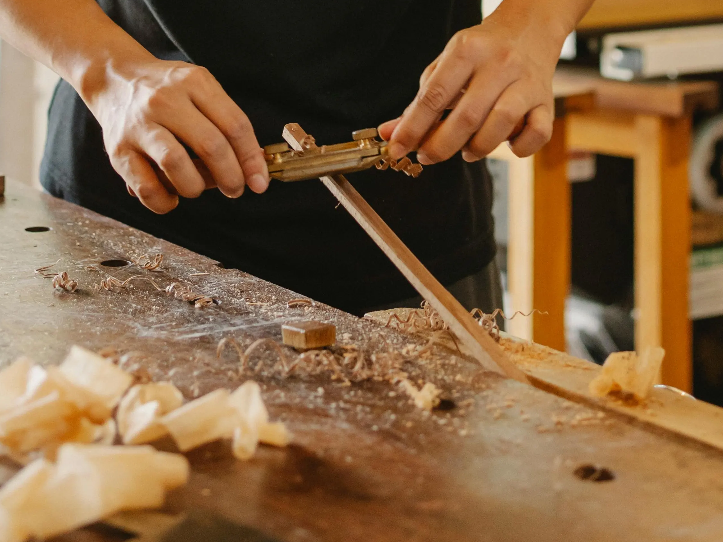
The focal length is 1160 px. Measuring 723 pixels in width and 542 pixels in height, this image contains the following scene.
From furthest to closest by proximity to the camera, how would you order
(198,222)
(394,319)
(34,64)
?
(34,64) > (198,222) > (394,319)

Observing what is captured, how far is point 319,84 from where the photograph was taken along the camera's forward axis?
1.30m

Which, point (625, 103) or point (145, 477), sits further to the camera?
point (625, 103)

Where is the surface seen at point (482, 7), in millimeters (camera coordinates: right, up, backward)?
(180, 391, -1714)

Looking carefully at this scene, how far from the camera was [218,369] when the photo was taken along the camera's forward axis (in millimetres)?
863

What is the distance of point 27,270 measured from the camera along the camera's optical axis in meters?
1.10

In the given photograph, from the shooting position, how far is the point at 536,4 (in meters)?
1.20

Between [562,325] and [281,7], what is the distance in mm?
1002

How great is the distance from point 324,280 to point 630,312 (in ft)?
4.32

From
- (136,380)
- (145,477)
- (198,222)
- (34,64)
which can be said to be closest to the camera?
(145,477)

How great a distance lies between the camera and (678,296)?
2198mm

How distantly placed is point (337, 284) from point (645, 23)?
1159mm

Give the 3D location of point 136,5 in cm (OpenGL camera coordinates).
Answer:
(-26, 31, -135)

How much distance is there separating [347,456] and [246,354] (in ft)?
0.60

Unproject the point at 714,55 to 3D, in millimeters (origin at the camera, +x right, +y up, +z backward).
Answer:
(628, 384, -2056)

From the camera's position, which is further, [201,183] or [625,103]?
[625,103]

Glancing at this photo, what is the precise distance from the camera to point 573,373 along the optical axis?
88cm

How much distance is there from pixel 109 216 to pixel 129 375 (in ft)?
2.15

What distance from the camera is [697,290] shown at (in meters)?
2.29

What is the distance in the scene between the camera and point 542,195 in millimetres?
2120

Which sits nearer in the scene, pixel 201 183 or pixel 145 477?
pixel 145 477

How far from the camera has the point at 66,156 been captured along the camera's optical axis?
1.41 m

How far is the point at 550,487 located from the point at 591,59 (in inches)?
66.8
